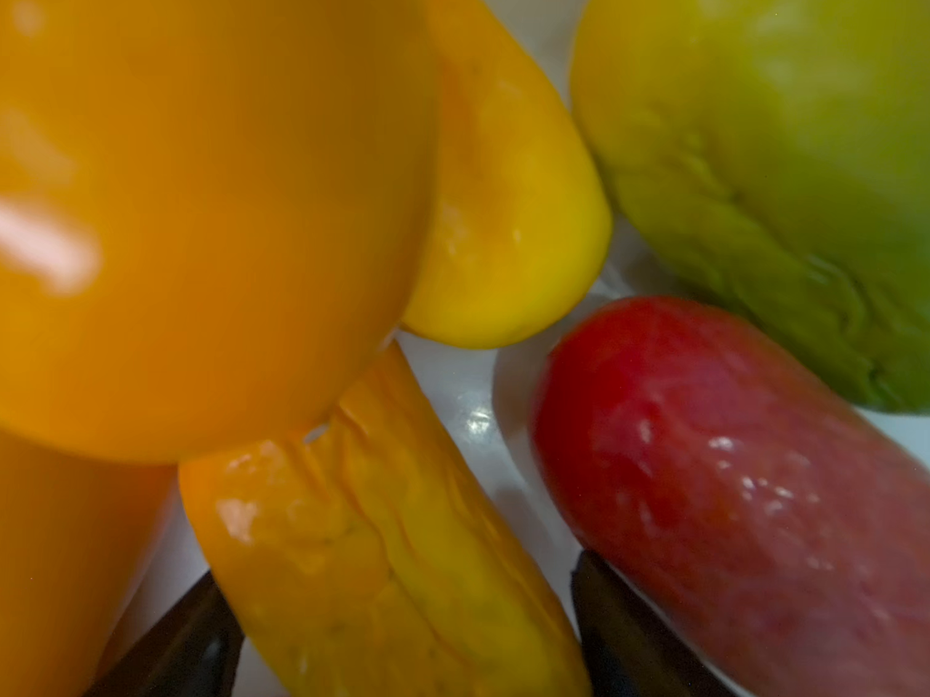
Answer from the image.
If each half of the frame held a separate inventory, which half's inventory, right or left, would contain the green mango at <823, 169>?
Right

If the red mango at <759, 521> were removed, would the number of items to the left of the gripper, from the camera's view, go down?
No

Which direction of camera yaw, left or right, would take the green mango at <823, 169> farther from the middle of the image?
Left

